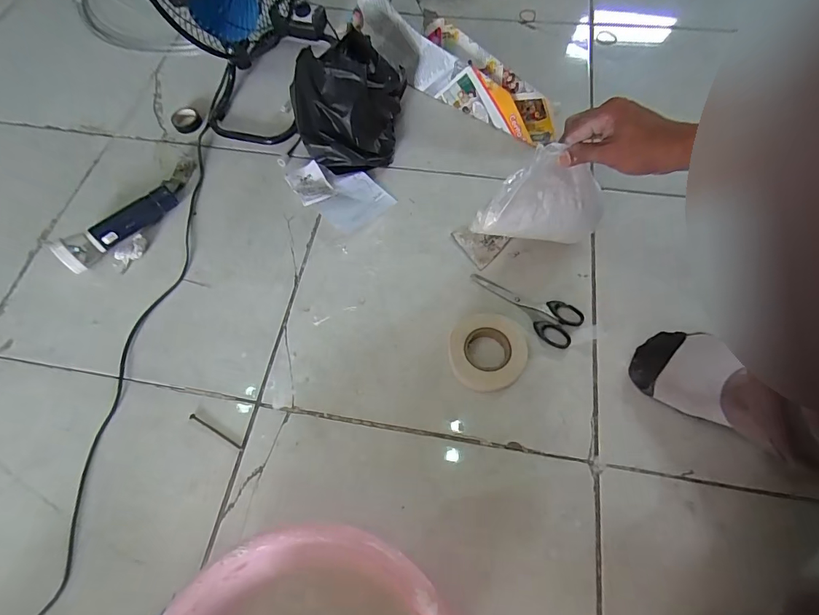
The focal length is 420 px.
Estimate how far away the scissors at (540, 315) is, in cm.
56.0
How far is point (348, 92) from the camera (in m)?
0.579
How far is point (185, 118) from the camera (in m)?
0.718
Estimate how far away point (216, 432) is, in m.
0.499
